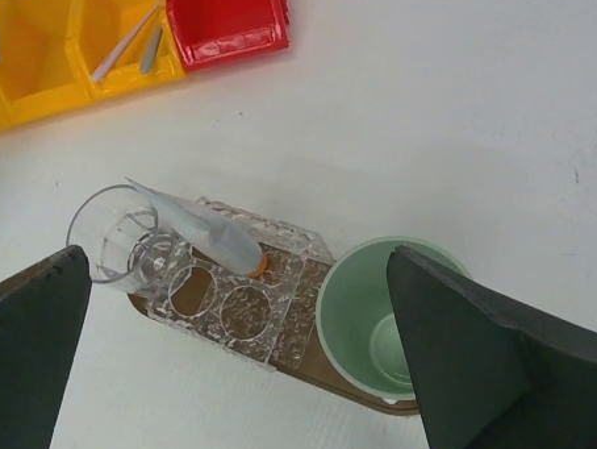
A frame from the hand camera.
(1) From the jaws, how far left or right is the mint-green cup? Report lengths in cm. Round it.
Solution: 8 cm to the right.
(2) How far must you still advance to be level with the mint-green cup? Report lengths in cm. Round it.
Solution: About 8 cm.
